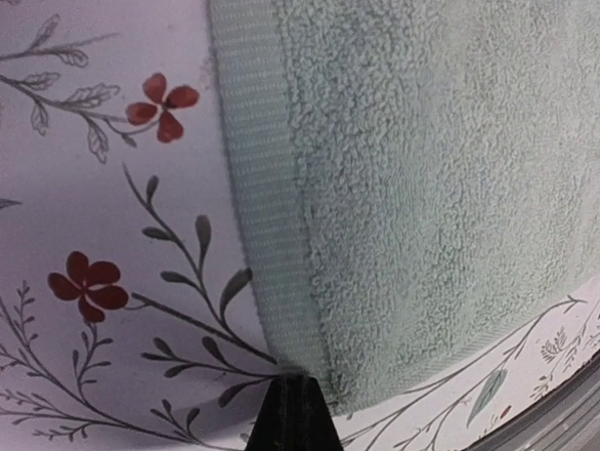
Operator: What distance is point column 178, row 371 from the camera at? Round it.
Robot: 9 cm
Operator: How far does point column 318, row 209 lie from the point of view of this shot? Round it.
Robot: 8 cm
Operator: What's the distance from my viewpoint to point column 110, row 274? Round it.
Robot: 7 cm
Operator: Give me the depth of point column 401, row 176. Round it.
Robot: 9 cm
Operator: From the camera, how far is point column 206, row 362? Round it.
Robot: 9 cm
